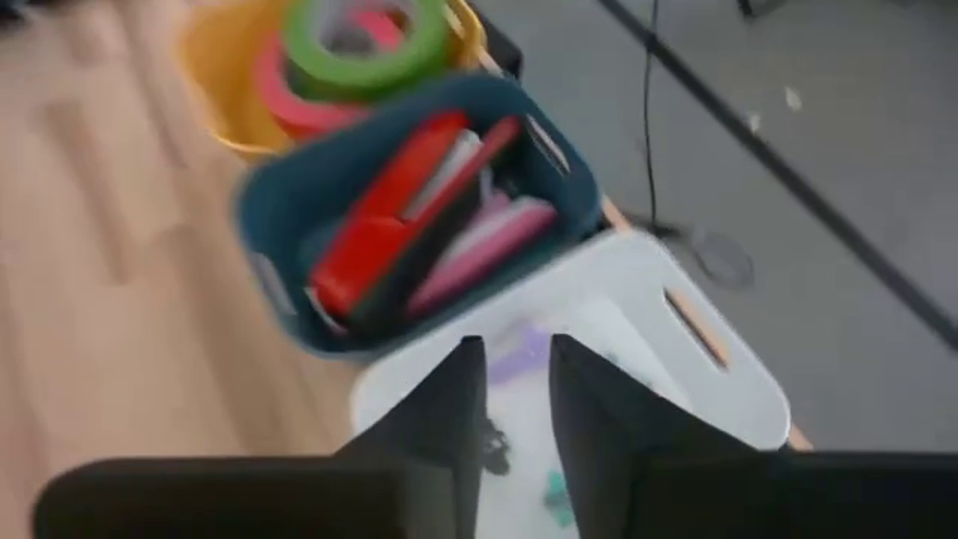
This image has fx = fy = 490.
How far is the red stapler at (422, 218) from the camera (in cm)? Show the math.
True size ~ 6.1 cm
Opposite edges: (371, 185), (452, 238)
Size in the image = sqrt((452 - 371)**2 + (238 - 185)**2) = 97 px
Depth = focal length * true size / size in the image = 490 * 6.1 / 97 = 30.8 cm
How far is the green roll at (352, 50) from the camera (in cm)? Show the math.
True size ~ 11.3 cm
Opposite edges: (286, 50), (446, 50)
Size in the image = 446 - 286 = 160 px
Depth = focal length * true size / size in the image = 490 * 11.3 / 160 = 34.6 cm
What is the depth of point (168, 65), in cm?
44.0
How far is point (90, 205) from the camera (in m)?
0.381
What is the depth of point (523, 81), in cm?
154.5
